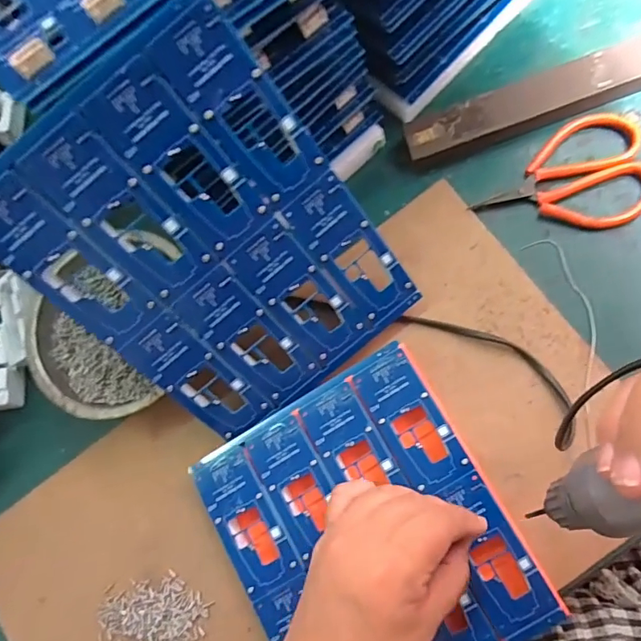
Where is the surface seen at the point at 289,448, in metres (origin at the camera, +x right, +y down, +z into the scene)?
(-0.018, 0.084, 0.309)

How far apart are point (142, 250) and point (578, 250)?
0.869 ft

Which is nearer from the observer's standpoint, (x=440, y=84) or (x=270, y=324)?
(x=270, y=324)

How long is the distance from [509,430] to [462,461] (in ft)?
0.135

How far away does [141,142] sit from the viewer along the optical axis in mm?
270

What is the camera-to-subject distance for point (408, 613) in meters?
0.197

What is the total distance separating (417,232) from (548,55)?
16.1 cm

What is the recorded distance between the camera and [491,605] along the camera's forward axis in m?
0.244

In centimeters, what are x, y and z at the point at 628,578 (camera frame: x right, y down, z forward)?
(23.8, 19.9, 31.6)

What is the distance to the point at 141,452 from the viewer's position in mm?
350

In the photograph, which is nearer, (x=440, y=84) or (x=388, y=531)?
(x=388, y=531)

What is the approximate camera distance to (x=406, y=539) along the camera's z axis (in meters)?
0.206

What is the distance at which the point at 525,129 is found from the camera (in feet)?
1.126

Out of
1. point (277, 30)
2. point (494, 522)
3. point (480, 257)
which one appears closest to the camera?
point (494, 522)

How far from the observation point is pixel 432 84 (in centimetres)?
37.0

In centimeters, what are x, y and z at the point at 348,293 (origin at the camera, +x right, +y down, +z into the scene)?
(2.0, -1.4, 31.0)

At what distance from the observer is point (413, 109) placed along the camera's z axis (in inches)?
14.58

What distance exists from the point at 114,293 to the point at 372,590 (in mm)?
205

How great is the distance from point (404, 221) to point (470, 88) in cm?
11.4

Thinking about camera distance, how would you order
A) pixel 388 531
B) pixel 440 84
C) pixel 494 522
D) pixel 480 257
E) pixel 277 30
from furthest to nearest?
pixel 440 84 > pixel 480 257 > pixel 277 30 > pixel 494 522 > pixel 388 531

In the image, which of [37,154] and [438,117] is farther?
[438,117]

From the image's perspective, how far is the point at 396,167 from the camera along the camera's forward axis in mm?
372

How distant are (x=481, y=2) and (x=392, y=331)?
0.762 ft
